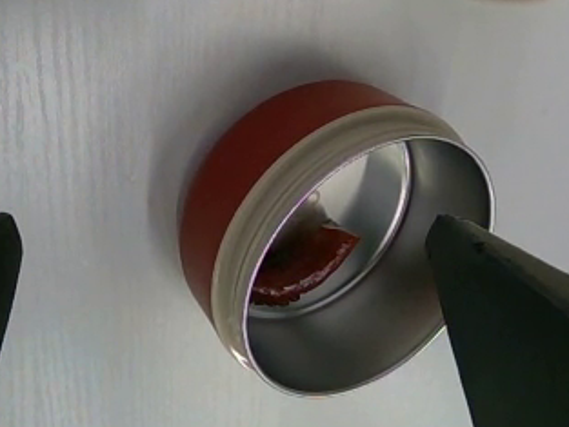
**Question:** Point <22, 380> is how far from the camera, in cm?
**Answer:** 27.0

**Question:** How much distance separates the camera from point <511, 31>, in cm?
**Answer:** 31.3

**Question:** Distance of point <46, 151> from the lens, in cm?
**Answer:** 22.8

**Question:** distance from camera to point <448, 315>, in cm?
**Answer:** 14.7

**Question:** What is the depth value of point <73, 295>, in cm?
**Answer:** 26.3

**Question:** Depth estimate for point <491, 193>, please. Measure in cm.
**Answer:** 26.7

